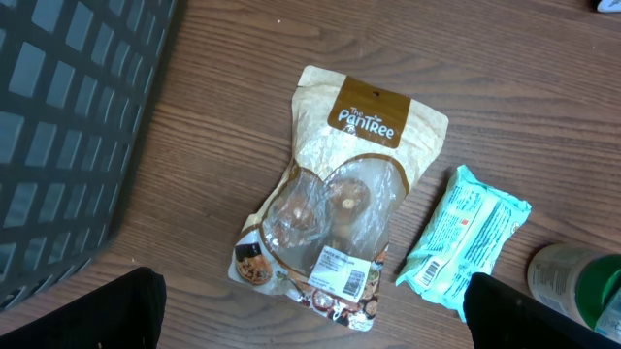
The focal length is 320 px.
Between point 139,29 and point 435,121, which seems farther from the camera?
point 435,121

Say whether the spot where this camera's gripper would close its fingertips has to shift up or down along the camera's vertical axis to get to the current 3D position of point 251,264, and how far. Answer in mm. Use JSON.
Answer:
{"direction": "down", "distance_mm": 47}

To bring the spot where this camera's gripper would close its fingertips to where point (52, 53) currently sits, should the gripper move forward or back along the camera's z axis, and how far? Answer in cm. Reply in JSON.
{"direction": "forward", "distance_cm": 7.2}

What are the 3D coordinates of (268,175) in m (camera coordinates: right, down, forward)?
(-0.044, 0.001, 0.319)

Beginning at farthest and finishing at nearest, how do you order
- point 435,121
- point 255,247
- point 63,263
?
point 435,121 > point 255,247 > point 63,263

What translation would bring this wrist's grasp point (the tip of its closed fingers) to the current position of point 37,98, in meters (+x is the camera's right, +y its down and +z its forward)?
(-0.144, -0.074, 0.069)

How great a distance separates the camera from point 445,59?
324 mm

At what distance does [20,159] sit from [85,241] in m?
0.109

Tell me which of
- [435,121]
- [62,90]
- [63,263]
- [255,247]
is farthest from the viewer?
[435,121]

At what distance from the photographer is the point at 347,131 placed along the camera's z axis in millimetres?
289

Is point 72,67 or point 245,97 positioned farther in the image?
point 245,97

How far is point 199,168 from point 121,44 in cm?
13.2

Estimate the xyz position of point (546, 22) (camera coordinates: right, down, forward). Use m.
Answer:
(0.245, -0.159, 0.325)

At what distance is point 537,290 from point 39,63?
1.349 feet

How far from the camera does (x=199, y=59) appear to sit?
1.073 ft

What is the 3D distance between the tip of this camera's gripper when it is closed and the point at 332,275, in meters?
0.192

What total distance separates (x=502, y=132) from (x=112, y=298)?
0.351 metres

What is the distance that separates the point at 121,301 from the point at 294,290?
221mm

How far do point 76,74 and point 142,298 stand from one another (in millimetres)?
168

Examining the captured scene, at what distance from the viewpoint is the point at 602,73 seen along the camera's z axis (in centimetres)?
32.0

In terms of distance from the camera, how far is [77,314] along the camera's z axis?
65mm

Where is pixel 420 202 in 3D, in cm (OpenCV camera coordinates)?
(10.9, 2.7, 31.6)

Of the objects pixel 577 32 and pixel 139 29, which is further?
pixel 577 32

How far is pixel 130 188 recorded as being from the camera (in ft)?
1.050

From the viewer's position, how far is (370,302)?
0.287 meters

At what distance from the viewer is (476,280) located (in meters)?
0.091

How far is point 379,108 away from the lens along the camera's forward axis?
0.299 meters
